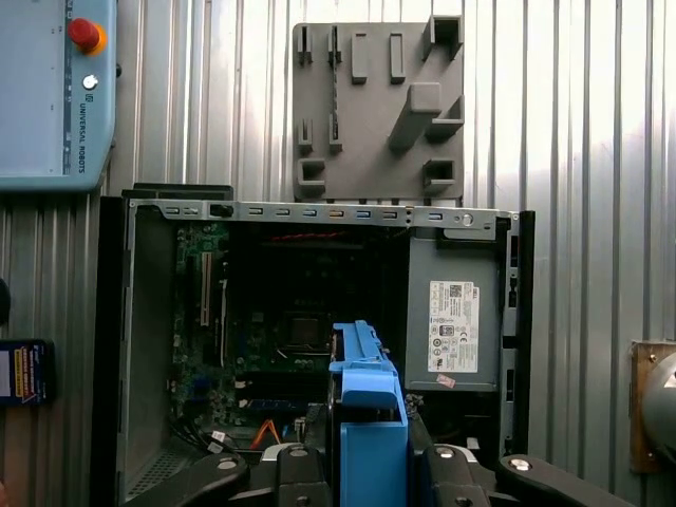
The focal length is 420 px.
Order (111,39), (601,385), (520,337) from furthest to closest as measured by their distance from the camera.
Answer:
(601,385) > (111,39) > (520,337)

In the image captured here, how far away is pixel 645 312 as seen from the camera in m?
0.52

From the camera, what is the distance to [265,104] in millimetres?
516

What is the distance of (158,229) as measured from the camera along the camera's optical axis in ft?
1.41

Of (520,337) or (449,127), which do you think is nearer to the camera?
(520,337)

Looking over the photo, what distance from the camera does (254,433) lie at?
479mm

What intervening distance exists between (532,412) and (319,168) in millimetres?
396

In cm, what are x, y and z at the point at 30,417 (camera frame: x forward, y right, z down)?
(50.6, -37.7, 19.5)

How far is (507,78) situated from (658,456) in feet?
1.65

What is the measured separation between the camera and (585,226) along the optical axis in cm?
51.6

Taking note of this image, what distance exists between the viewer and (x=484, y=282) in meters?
0.36

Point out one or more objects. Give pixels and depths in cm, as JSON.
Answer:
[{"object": "white sticker", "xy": [454, 329], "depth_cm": 35.7}]

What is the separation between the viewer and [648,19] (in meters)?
0.52

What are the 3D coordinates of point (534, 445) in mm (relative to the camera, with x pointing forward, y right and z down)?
(512, 243, 231)

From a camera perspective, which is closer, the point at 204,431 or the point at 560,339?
the point at 204,431

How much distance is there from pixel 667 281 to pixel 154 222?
606 millimetres

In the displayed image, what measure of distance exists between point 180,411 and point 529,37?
0.63 meters

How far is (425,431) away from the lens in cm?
13.6
